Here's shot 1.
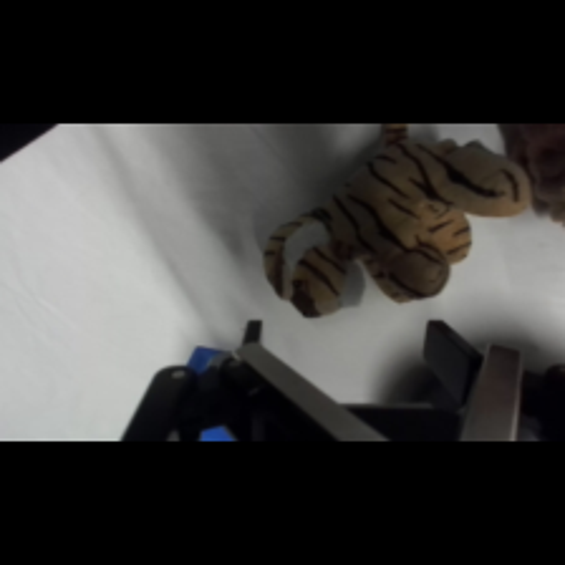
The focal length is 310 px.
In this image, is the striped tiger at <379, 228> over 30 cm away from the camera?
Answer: no
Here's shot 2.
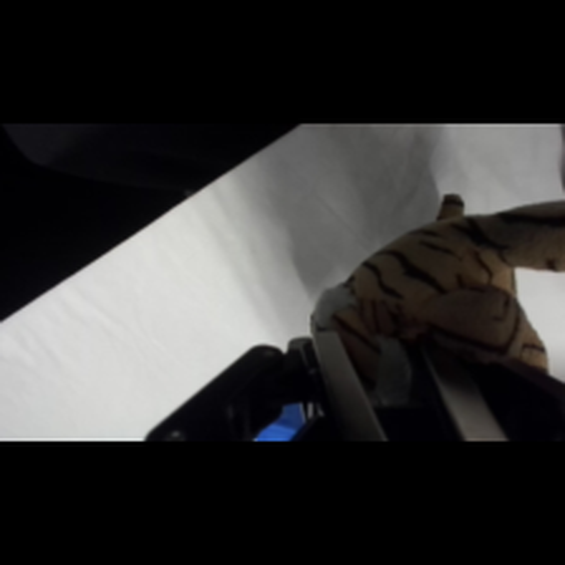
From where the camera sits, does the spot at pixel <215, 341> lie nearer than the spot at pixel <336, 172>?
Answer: no
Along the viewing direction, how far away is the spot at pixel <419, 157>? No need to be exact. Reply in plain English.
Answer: The spot at pixel <419, 157> lies at roughly 21 cm from the camera.
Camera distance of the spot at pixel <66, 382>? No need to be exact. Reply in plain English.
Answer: Judging by eye, the spot at pixel <66, 382> is 33 cm from the camera.
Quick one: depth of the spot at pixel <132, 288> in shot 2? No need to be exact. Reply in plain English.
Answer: In camera coordinates, the spot at pixel <132, 288> in shot 2 has a depth of 28 cm.
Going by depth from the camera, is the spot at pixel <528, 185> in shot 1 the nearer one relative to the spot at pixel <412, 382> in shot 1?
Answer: yes
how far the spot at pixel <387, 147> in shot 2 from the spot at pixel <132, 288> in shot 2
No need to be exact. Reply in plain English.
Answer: The real-world distance between the spot at pixel <387, 147> in shot 2 and the spot at pixel <132, 288> in shot 2 is approximately 24 cm.
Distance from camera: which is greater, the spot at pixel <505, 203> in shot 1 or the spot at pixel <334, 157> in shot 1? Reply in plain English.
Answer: As for the spot at pixel <505, 203> in shot 1 and the spot at pixel <334, 157> in shot 1, the farther away is the spot at pixel <334, 157> in shot 1.
